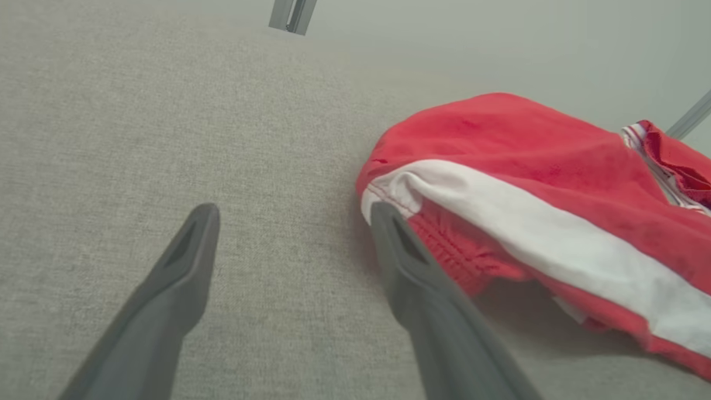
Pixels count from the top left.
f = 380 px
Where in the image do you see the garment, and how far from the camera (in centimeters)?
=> (549, 170), 22 cm
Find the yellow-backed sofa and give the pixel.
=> Not found.
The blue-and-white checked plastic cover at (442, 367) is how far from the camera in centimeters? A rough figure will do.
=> Not in the image.
